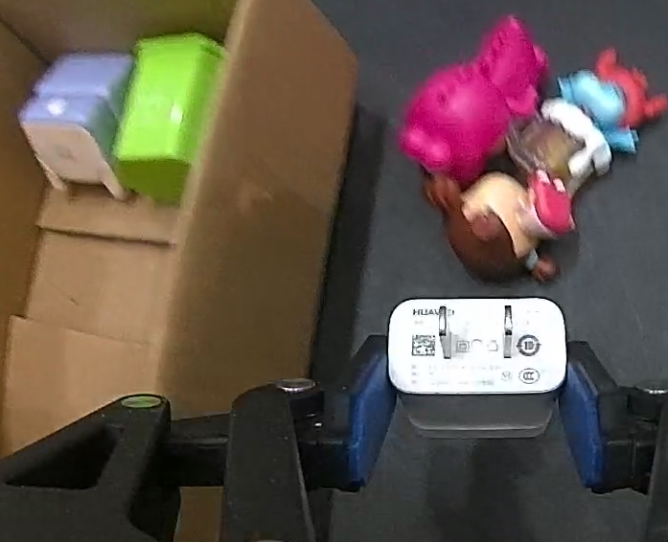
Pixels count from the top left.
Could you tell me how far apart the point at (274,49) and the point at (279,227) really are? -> 5.8 cm
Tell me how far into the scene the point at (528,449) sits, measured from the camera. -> 24.7 cm
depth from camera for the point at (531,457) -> 24.6 cm
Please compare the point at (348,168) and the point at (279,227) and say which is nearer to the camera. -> The point at (279,227)
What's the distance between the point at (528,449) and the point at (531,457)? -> 0.3 cm
